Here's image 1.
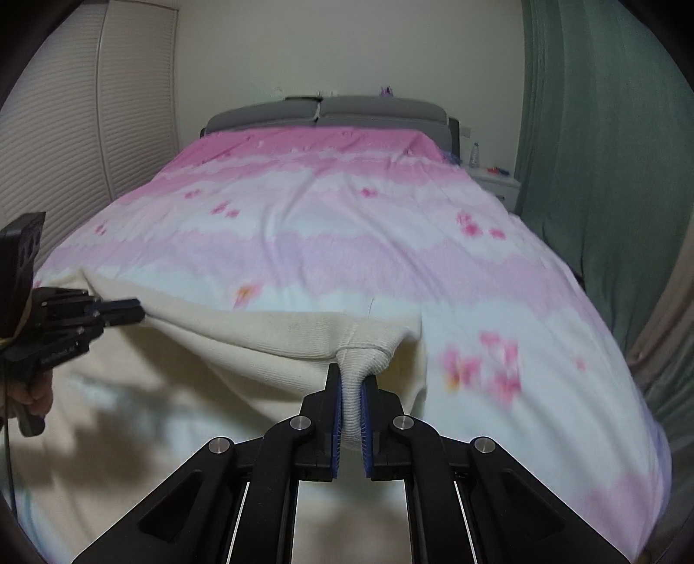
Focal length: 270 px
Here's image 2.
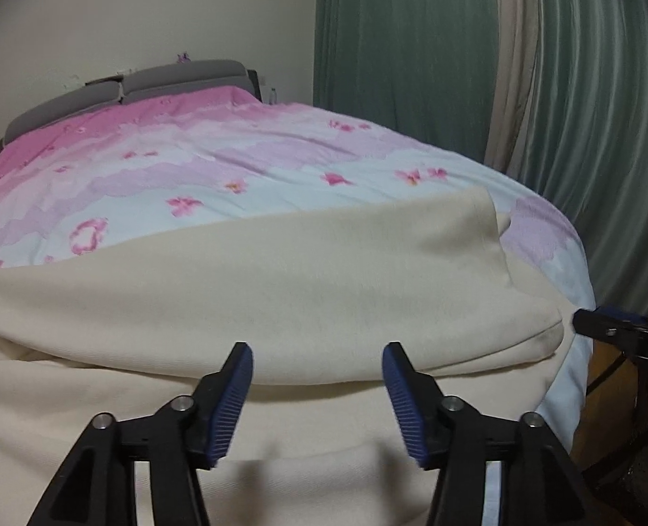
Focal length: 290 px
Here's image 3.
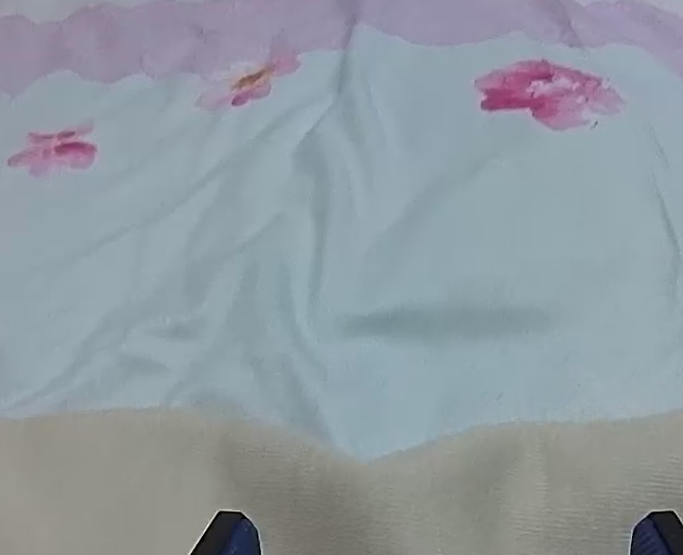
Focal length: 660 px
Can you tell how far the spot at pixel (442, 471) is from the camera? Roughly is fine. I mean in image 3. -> 14 centimetres.
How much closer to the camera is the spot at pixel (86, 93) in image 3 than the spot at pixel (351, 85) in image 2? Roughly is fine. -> 143 centimetres.
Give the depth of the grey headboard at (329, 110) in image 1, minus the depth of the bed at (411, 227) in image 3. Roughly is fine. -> 125 centimetres.
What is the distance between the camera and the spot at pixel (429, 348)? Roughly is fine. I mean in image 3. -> 20 centimetres.
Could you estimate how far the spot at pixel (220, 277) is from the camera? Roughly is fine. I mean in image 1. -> 39 centimetres.
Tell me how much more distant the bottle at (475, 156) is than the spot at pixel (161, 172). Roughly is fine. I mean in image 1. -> 60 centimetres.
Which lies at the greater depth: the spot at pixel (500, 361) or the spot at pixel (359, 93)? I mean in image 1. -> The spot at pixel (359, 93).
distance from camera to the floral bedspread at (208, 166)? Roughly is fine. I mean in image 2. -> 48 centimetres.
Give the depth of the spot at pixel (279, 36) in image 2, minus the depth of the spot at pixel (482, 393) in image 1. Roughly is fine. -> 156 centimetres.
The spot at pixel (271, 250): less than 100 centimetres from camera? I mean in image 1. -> Yep.
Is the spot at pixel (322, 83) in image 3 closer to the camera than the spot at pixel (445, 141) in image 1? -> Yep.
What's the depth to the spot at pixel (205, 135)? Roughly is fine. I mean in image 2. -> 64 centimetres.
